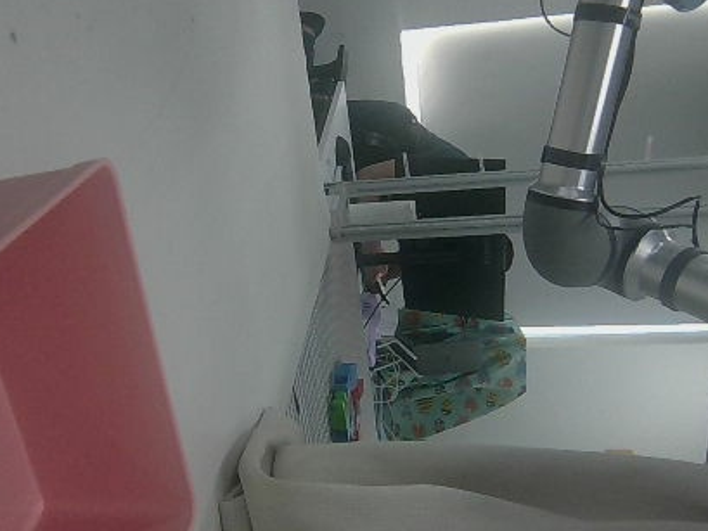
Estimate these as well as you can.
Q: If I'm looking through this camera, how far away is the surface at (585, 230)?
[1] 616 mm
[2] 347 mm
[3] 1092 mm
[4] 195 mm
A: [3]
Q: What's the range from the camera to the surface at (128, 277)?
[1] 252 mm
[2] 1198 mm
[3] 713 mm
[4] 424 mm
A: [4]
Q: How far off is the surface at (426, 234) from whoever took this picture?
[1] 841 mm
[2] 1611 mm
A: [2]
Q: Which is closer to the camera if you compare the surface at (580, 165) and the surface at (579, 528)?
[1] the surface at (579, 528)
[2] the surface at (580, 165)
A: [1]
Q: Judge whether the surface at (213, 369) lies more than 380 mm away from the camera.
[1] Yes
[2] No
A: [1]
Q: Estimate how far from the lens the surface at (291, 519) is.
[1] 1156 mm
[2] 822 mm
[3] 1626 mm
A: [2]
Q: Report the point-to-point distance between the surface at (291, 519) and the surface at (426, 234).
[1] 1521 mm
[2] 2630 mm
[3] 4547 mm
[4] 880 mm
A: [4]
